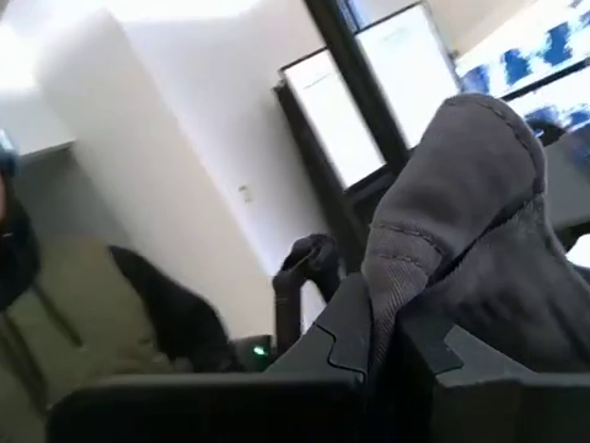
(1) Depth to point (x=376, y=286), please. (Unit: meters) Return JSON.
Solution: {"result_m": 0.09}
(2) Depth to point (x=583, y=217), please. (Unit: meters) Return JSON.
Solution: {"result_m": 0.78}
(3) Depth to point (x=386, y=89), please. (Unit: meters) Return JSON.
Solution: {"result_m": 2.69}
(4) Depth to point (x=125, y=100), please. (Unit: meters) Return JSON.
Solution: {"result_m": 2.71}
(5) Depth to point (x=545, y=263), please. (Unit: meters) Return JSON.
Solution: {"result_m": 0.11}
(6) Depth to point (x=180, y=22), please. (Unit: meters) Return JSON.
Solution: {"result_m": 2.79}
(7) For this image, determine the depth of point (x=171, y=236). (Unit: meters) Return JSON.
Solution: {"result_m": 3.08}
